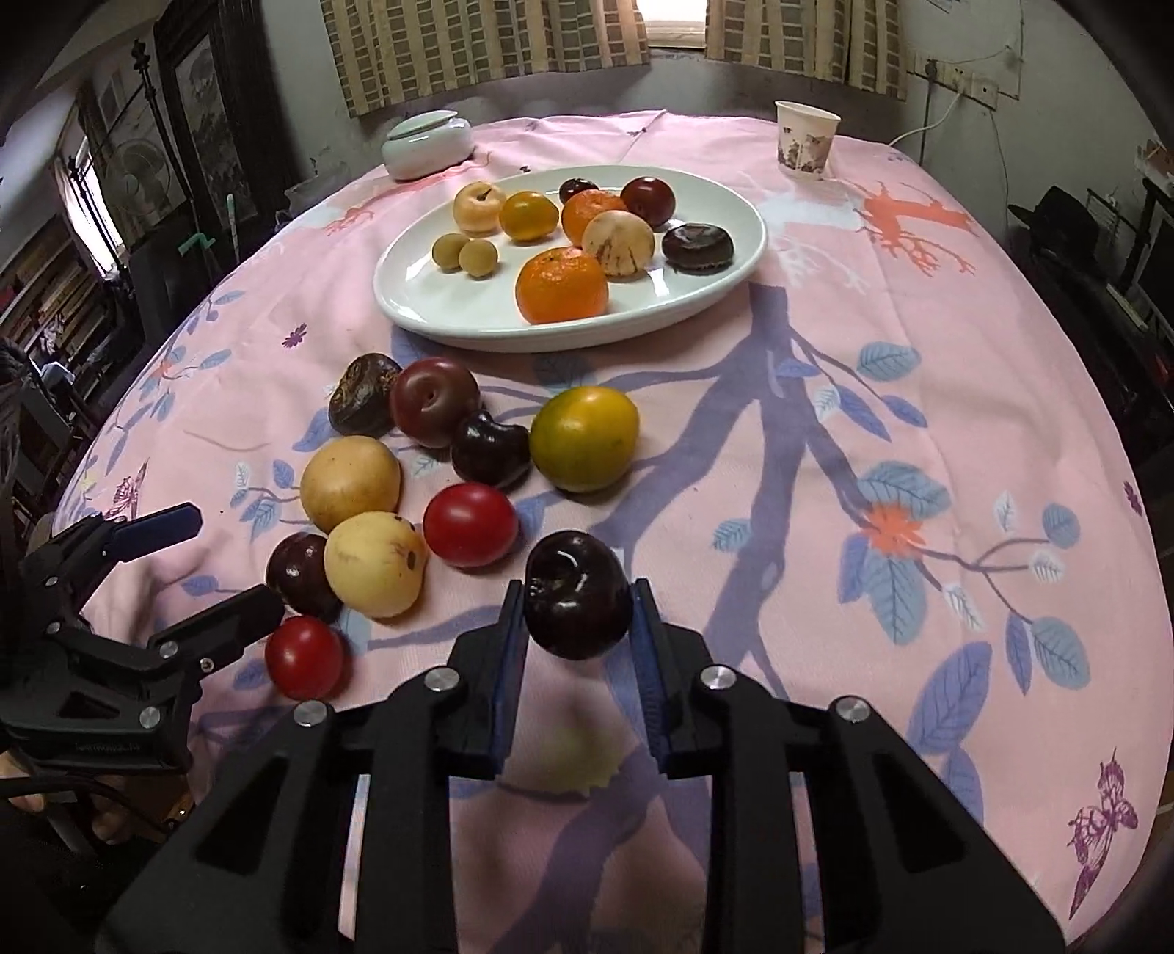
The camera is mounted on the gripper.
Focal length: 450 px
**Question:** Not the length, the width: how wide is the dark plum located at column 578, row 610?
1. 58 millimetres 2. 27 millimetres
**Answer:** 2. 27 millimetres

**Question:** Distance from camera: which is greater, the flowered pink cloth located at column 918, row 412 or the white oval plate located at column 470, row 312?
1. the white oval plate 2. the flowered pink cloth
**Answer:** 1. the white oval plate

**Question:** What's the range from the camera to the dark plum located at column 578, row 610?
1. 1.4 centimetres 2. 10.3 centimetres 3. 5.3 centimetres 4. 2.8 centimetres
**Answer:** 2. 10.3 centimetres

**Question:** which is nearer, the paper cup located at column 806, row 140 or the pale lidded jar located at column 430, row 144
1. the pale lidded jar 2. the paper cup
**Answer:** 2. the paper cup

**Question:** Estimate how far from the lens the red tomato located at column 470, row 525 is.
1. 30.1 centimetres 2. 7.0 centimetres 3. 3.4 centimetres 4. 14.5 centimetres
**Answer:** 4. 14.5 centimetres

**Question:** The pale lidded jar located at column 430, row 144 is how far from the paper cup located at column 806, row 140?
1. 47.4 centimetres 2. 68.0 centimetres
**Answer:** 1. 47.4 centimetres

